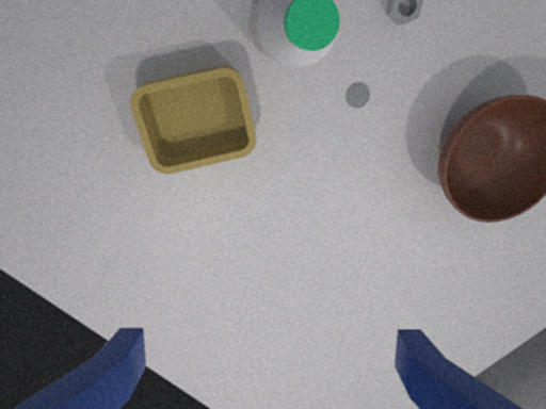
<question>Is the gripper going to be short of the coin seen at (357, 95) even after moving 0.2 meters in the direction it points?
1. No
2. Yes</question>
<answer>2</answer>
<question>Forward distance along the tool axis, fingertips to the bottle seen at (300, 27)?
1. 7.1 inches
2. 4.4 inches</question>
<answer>2</answer>
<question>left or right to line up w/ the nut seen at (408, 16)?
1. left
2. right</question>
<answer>2</answer>
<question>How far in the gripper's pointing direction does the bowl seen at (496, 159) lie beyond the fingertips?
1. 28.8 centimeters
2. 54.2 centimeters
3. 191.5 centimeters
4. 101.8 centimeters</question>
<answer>1</answer>
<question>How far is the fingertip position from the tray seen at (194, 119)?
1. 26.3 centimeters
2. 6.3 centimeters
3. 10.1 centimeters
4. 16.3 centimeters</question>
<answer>1</answer>
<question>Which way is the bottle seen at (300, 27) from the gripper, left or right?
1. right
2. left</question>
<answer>1</answer>
